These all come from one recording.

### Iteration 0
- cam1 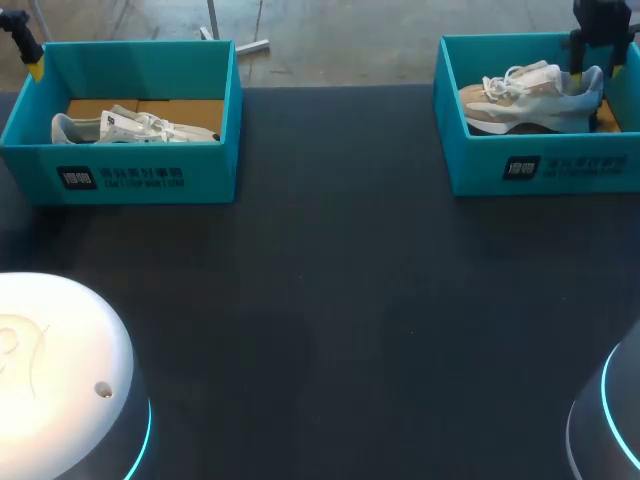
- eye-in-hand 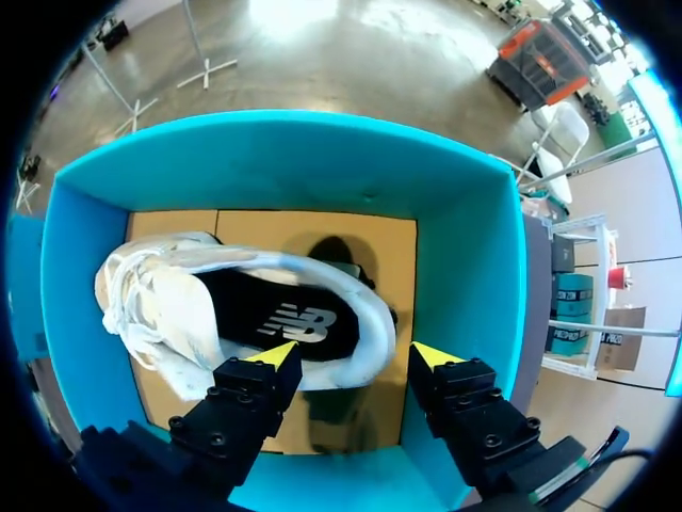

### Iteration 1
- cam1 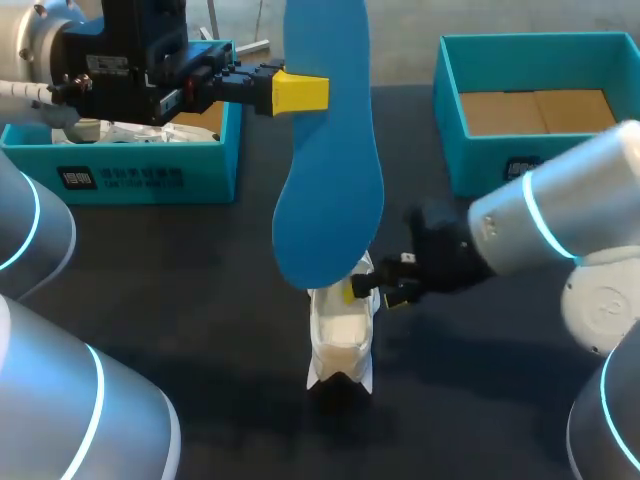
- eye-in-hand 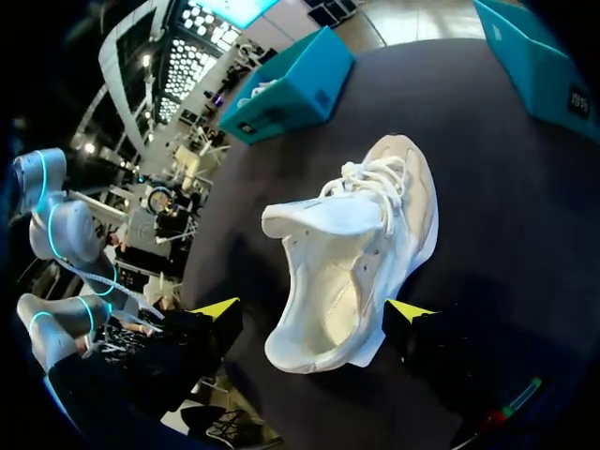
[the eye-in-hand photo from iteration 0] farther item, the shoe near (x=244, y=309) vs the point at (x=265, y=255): shoe near (x=244, y=309)
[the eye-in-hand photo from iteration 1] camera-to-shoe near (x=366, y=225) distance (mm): 124

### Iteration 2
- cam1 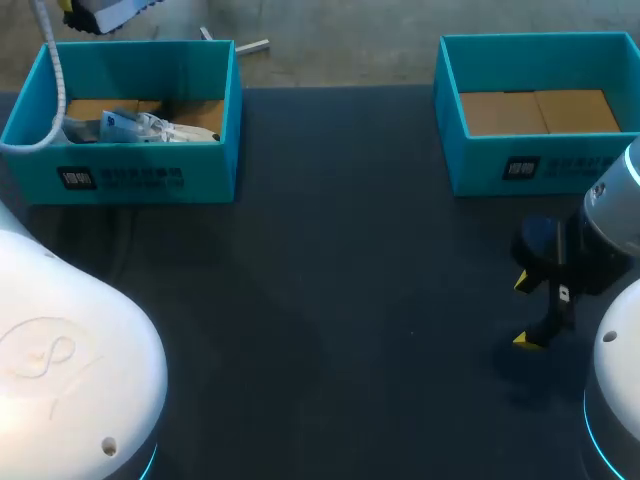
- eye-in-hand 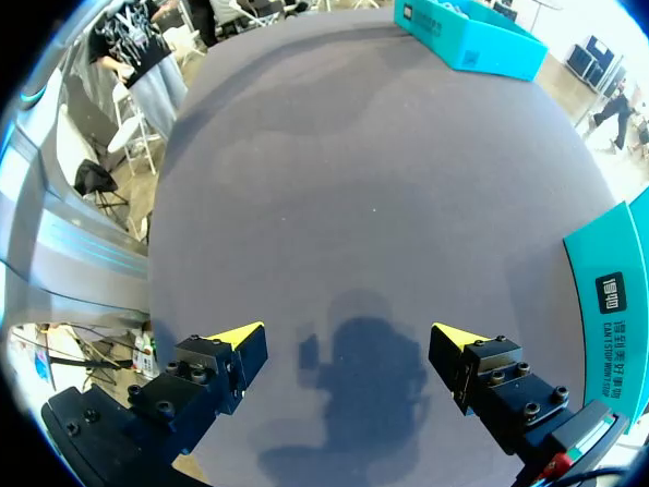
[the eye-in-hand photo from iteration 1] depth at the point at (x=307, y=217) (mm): 104
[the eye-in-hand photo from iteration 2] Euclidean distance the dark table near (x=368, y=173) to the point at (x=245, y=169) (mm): 177
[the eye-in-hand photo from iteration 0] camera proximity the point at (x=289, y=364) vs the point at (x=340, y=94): point at (x=289, y=364)
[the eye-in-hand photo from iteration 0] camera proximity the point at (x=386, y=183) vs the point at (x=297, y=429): point at (x=386, y=183)
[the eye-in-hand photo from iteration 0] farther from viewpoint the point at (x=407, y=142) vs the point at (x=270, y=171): point at (x=270, y=171)
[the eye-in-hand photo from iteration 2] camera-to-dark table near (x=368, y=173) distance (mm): 280
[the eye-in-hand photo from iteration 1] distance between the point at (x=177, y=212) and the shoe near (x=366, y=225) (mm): 2839
